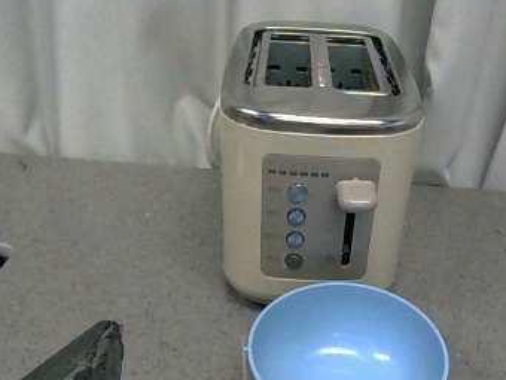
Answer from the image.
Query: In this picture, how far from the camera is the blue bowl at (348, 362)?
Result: approximately 0.457 m
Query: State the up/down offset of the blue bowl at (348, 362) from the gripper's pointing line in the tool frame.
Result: 0.247 m down
